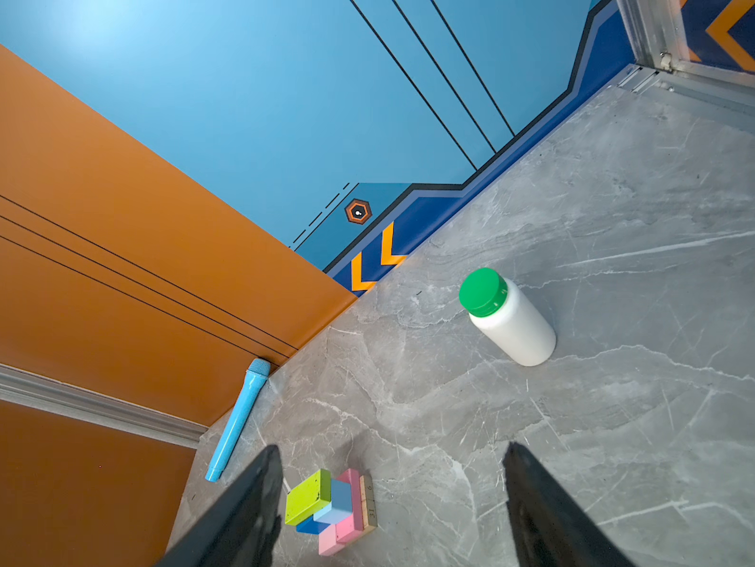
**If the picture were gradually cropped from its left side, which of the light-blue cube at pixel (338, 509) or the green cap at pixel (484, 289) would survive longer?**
the green cap

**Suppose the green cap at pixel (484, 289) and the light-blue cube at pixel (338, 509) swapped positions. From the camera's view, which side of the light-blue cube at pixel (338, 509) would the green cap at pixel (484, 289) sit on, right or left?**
left

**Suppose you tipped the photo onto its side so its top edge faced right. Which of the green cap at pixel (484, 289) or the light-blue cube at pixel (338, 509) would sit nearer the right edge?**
the green cap

